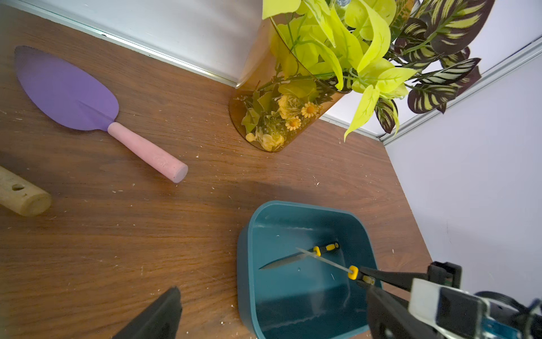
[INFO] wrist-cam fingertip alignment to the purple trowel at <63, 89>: left 249 mm, up 80 mm
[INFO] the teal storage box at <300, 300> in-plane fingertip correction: right 45 mm, down 197 mm
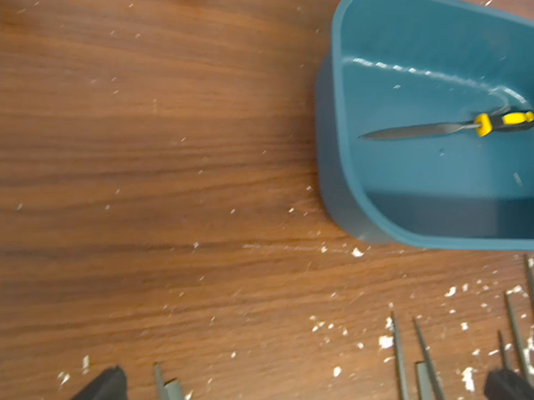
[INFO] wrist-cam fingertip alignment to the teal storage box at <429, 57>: right 106 mm, up 28 mm
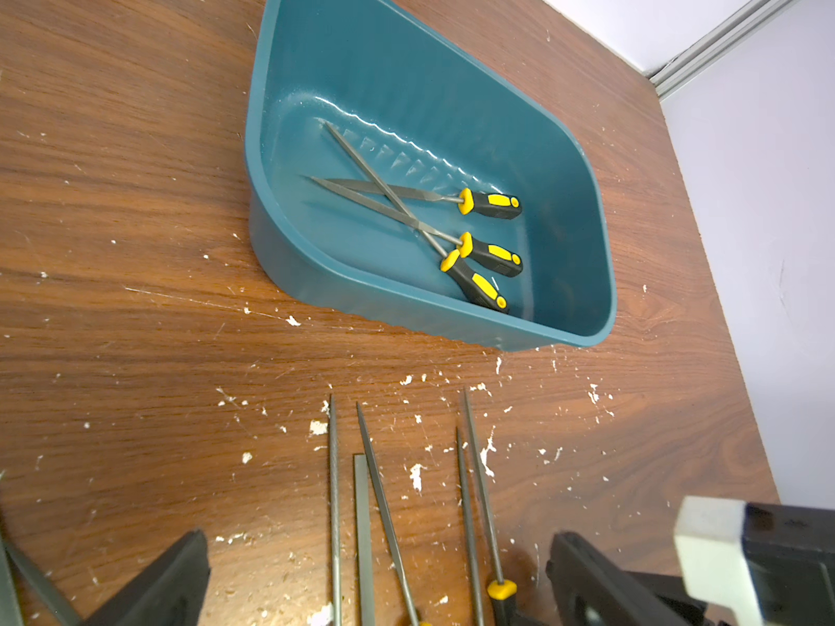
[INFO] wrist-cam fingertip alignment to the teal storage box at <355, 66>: left 12 mm, up 132 mm
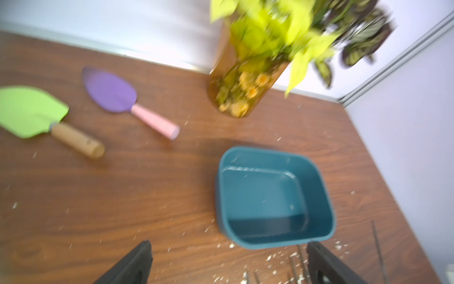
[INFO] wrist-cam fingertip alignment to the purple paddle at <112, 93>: left 230 mm, up 47 mm
